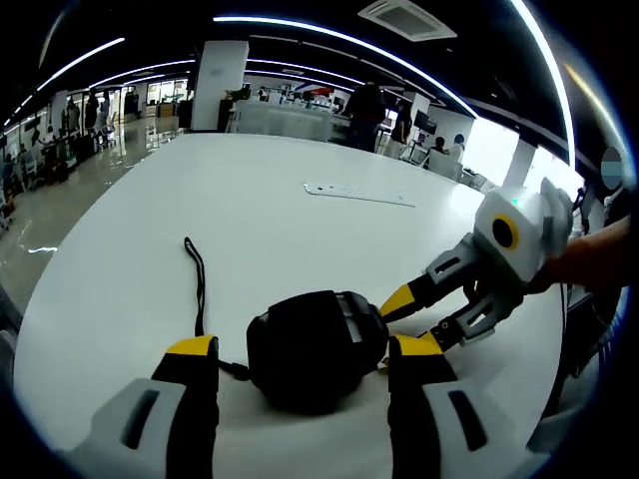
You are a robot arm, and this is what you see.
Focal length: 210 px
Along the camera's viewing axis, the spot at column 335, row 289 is 22.4 centimetres out.
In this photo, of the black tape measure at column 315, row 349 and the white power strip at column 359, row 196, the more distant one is the white power strip.
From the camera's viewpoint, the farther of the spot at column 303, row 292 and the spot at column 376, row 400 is the spot at column 303, row 292.
